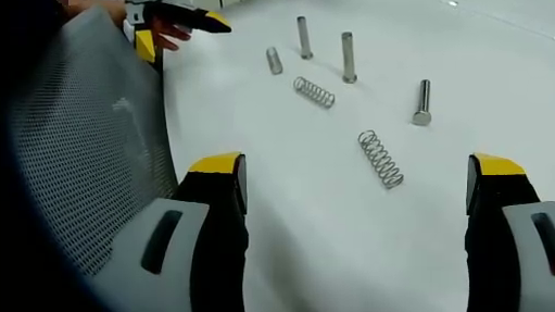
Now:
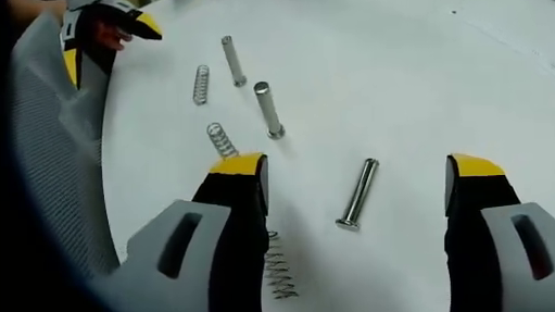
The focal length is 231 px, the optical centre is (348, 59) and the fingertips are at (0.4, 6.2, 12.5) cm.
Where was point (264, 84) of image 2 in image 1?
[347, 34]
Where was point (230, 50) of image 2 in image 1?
[303, 27]
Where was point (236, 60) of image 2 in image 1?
[306, 36]
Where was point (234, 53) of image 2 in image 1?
[305, 30]
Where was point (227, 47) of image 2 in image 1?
[301, 24]
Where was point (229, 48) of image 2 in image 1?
[303, 25]
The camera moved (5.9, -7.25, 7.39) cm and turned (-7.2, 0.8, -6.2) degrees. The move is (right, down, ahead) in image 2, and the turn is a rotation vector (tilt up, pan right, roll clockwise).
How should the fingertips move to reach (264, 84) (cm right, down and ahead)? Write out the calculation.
Match in image 1: (347, 34)
Lens distortion: small
With the camera's turn undone = (347, 34) rotated by (7.2, -0.8, 6.2) degrees = (348, 4)
Parallax in x = 348 − 264 = 84 px
Pixels from centre = 348 − 348 = 0 px
Depth = (focal length × move right − pixels from centre × move ahead) ÷ parallax = (231 × 5.9 − 0 × 7.39) ÷ 84 = (1362.9 − 0) ÷ 84 = 1362.9 ÷ 84 = 16.2 cm
Right of the camera ≈ -6.2 cm
Down from the camera ≈ 1.9 cm
From the fingertips = (right, down, depth) − fingertips = (-6.2, 1.9, 16.2) − (0.4, 6.2, 12.5) = (-6.6, -4.3, 3.7) cm
Would closing now pinch that exact spot? no
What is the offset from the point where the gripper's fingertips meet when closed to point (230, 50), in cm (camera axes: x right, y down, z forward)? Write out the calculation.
Match in image 1: (303, 27)
Lens distortion: too large to triangulate
Depth ≈ 20.4 cm
Right of the camera ≈ -11.4 cm
Down from the camera ≈ -0.8 cm
From the fingertips = (right, down, depth) − fingertips = (-11.4, -0.8, 20.4) − (0.4, 6.2, 12.5) = (-11.8, -7.0, 7.9) cm
Would closing now pinch that exact spot? no
